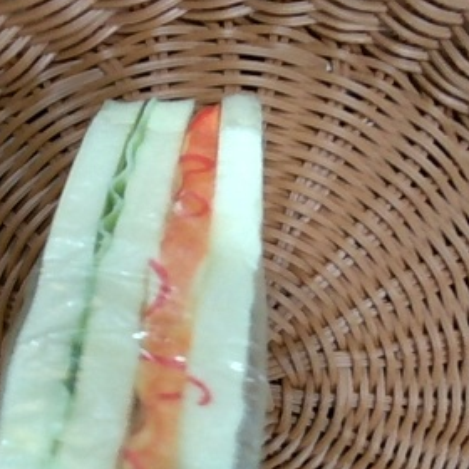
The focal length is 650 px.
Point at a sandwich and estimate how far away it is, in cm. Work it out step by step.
Position in the image: (133, 387)
Endpoints: (4, 375), (263, 419)
Span in the image = sqrt((263 - 4)^2 + (419 - 375)^2) = 263 px
Real span: about 5.7 cm
Distance = focal length * real span / span in the image = 650 * 5.7 / 263 = 14.1 cm
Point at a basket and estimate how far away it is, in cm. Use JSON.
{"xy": [417, 216], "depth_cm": 20.0}
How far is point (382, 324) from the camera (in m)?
0.209
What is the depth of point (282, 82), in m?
0.195
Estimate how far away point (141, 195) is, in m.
0.162
